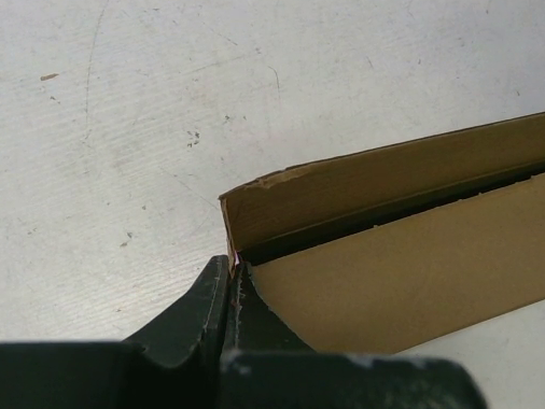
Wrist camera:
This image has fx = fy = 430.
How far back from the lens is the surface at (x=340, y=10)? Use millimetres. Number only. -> 319
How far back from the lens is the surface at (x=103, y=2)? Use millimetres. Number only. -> 305
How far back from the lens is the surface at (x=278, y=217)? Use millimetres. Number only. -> 149
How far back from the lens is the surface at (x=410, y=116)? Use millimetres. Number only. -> 298
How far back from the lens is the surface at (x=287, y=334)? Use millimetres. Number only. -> 83
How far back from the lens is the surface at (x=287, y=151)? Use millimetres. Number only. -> 284
